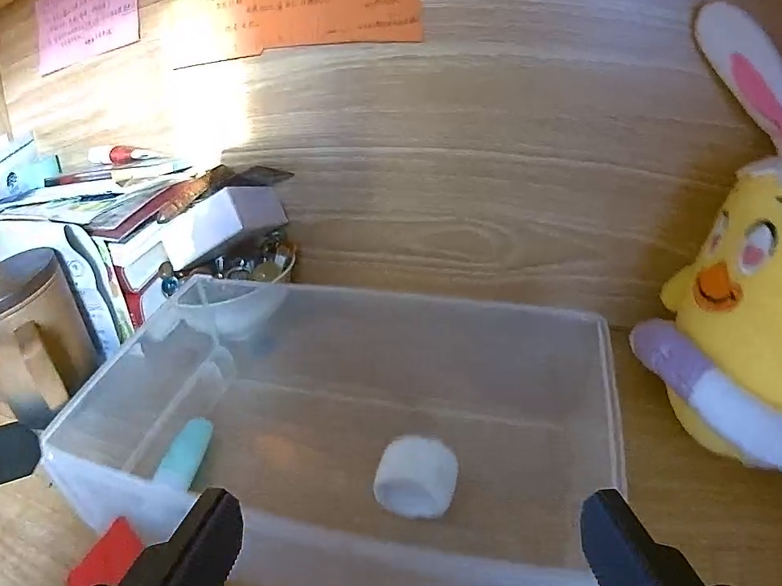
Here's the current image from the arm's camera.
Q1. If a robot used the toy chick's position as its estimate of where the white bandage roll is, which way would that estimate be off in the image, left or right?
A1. right

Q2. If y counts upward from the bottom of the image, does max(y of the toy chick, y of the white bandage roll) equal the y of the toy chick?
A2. yes

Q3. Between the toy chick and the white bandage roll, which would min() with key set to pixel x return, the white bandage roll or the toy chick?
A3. the white bandage roll

